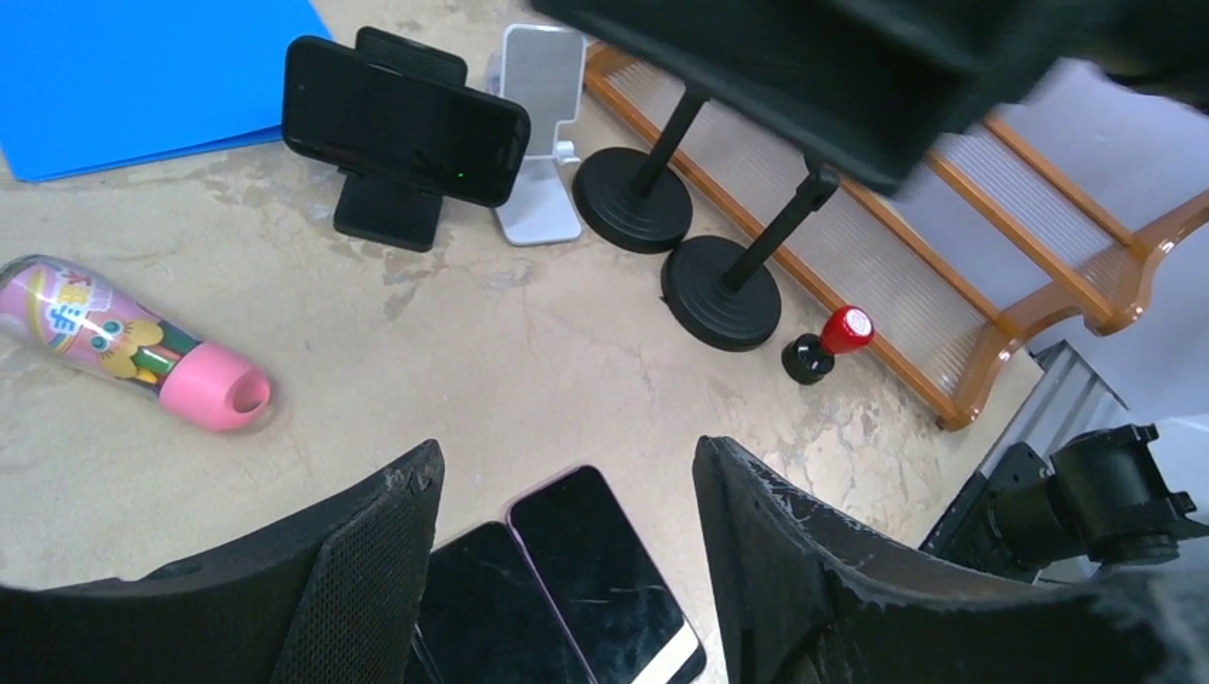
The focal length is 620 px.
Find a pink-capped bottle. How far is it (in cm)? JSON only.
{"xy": [64, 309], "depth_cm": 30.3}
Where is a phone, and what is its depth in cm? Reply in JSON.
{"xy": [392, 124], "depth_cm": 38.9}
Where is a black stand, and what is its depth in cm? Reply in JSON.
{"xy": [719, 285], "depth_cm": 52.1}
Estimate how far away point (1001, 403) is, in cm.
61.4
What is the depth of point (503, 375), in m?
0.425
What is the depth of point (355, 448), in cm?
36.6
